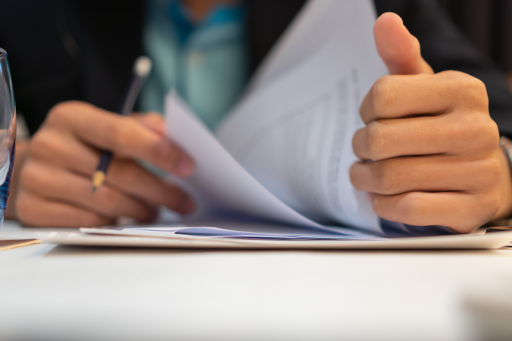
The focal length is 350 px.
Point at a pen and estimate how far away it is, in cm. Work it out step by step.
Pixel: (124, 111)
Edge pixels: (93, 191), (146, 57)
Size in the image = √((146 − 93)² + (191 − 57)²) = 144 px
Real size ≈ 9.5 cm
Distance = focal length × real size ÷ size in the image = 350 × 9.5 ÷ 144 = 23.1 cm
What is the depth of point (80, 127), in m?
0.215
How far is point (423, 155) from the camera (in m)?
0.146
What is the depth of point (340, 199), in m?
0.169
